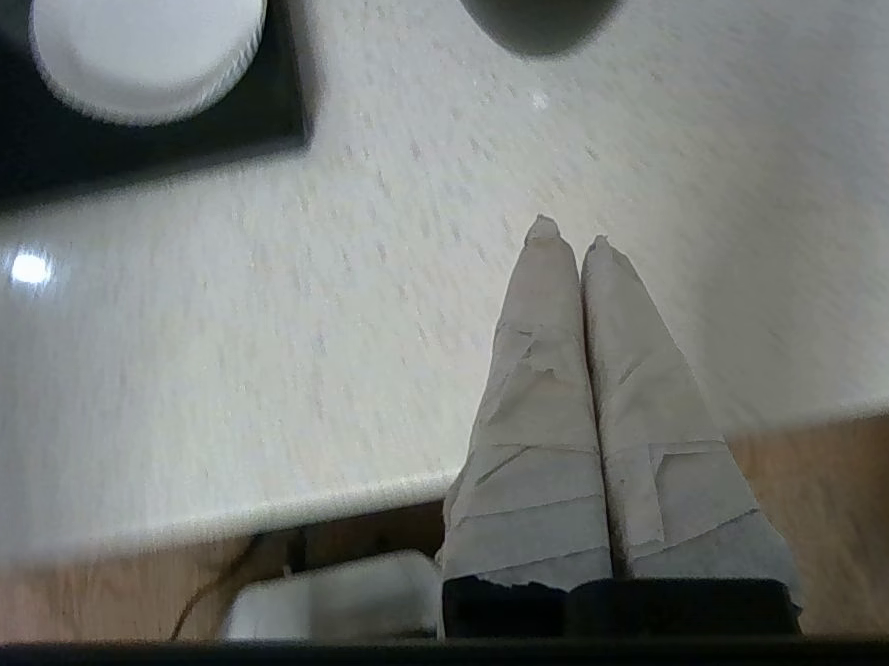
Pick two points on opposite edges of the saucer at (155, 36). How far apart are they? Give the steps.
Physical span ≈ 10.2 cm
Endpoints: (29, 36), (261, 36)
Span in the image = 261 − 29 = 232 px
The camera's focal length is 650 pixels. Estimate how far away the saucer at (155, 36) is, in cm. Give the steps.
Depth = focal length × physical span ÷ span in the image = 650 × 10.2 ÷ 232 = 28.6 cm
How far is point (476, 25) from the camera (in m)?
0.294
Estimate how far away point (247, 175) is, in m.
0.283
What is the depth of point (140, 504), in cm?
26.3
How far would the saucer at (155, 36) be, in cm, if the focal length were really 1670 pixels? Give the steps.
Depth = focal length × physical span ÷ span in the image = 1670 × 10.2 ÷ 232 = 73.4 cm
